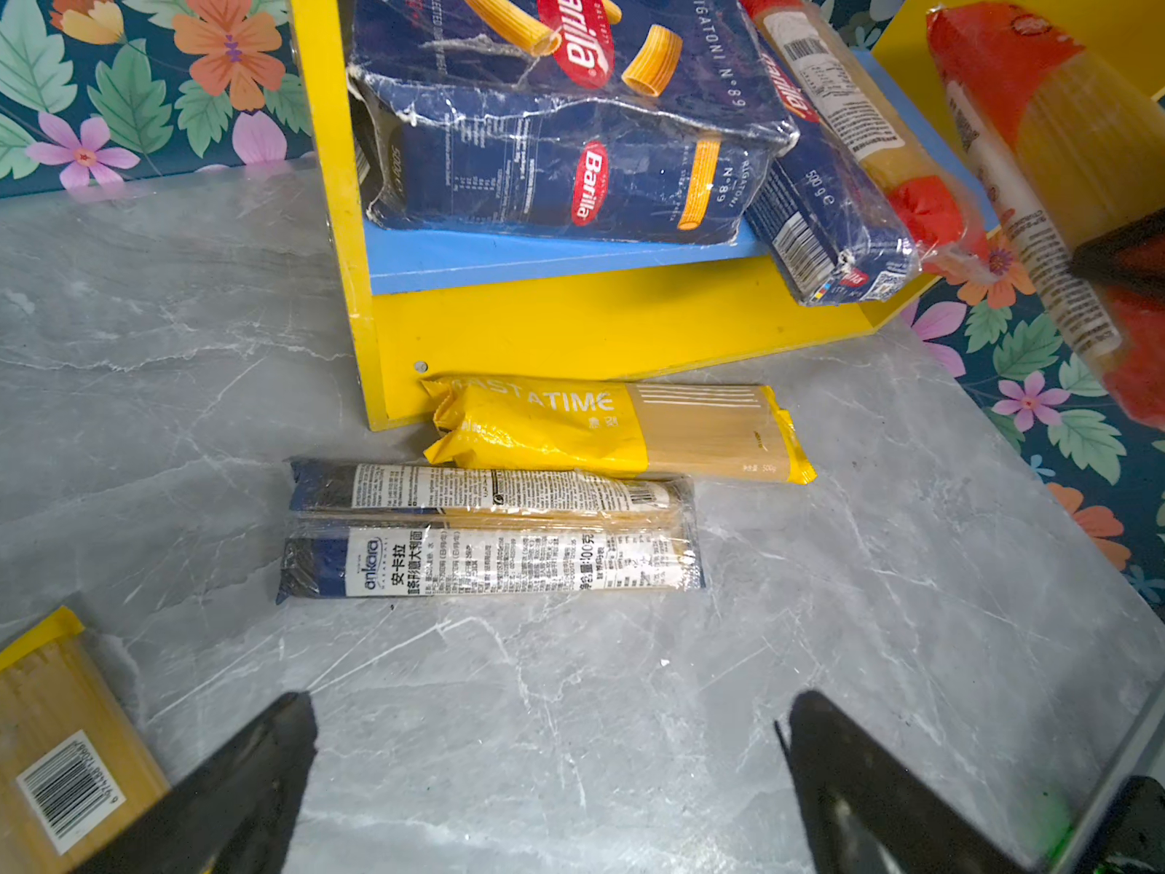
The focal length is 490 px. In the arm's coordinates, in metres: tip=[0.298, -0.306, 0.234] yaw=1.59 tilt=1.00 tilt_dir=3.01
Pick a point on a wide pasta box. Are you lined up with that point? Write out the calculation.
Wide pasta box: pixel (595, 119)
Going straight down, the gripper lands at: (462, 738)
Gap right in the picture ≈ 0.021 m
Gap up in the picture ≈ 0.207 m
Picture right, in the arm's axes = (cos(yaw), sin(yaw)) = (cos(1.59), sin(1.59)) = (-0.019, 1.000)
Picture up, in the arm's axes = (-sin(yaw), cos(yaw)) = (-1.000, -0.019)
Move = gap right · picture right + gap up · picture up = 0.021 · (-0.019, 1.000) + 0.207 · (-1.000, -0.019) = (-0.207, 0.017) m
Target = tip + move = (0.298, -0.306) + (-0.207, 0.017) = (0.091, -0.289) m
Length of the move = √((-0.207)² + 0.017²) = 0.208 m
Lined up (within 0.02 m)? 0.208 ≥ 0.02, so no
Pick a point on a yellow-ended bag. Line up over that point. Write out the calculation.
Yellow-ended bag: pixel (619, 429)
Going straight down, the gripper lands at: (462, 738)
Gap right in the picture ≈ 0.093 m
Gap up in the picture ≈ 0.179 m
Picture right, in the arm's axes = (cos(yaw), sin(yaw)) = (cos(1.59), sin(1.59)) = (-0.019, 1.000)
Picture up, in the arm's axes = (-sin(yaw), cos(yaw)) = (-1.000, -0.019)
Move = gap right · picture right + gap up · picture up = 0.093 · (-0.019, 1.000) + 0.179 · (-1.000, -0.019) = (-0.181, 0.090) m
Target = tip + move = (0.298, -0.306) + (-0.181, 0.090) = (0.117, -0.216) m
Length of the move = √((-0.181)² + 0.090²) = 0.202 m
Lined up before moving (within 0.02 m)? 0.202 ≥ 0.02, so no
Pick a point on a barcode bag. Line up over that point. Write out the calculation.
Barcode bag: pixel (22, 772)
Going straight down, the gripper lands at: (462, 738)
Gap right in the picture ≈ -0.191 m
Gap up in the picture ≈ -0.012 m
Picture right, in the arm's axes = (cos(yaw), sin(yaw)) = (cos(1.59), sin(1.59)) = (-0.019, 1.000)
Picture up, in the arm's axes = (-sin(yaw), cos(yaw)) = (-1.000, -0.019)
Move = gap right · picture right + gap up · picture up = -0.191 · (-0.019, 1.000) + (-0.012) · (-1.000, -0.019) = (0.016, -0.191) m
Target = tip + move = (0.298, -0.306) + (0.016, -0.191) = (0.314, -0.497) m
Length of the move = √(0.016² + (-0.191)²) = 0.192 m
Lined up before moving (within 0.02 m)? 0.192 ≥ 0.02, so no
